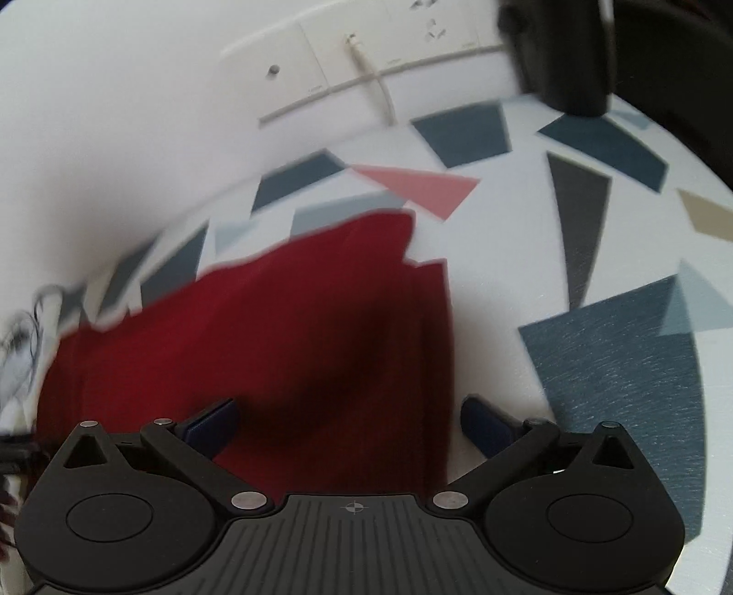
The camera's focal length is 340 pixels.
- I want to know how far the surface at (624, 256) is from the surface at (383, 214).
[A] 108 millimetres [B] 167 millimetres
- [B]
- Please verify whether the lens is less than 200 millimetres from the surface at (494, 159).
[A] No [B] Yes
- [A]
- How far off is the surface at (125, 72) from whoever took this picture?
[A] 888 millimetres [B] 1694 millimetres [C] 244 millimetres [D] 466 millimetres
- [C]
